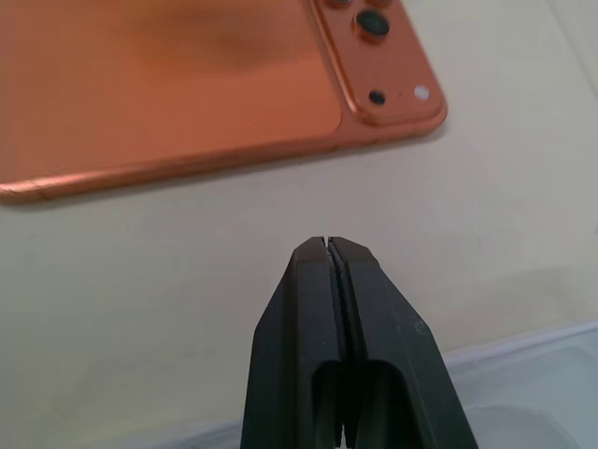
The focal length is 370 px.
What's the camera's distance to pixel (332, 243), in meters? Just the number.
0.088
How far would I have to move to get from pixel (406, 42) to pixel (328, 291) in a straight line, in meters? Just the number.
0.139
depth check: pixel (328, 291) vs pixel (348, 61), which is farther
pixel (348, 61)
